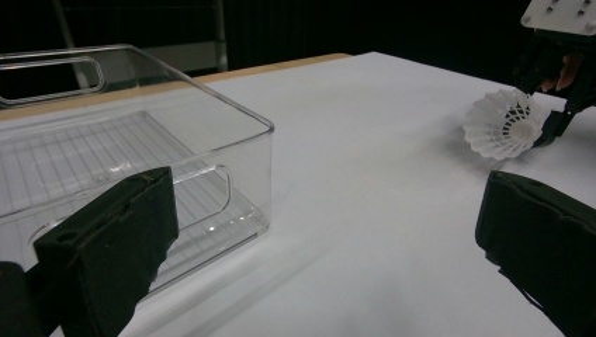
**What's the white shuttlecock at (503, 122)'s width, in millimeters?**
76 mm

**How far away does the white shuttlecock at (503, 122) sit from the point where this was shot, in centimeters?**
30.3 cm

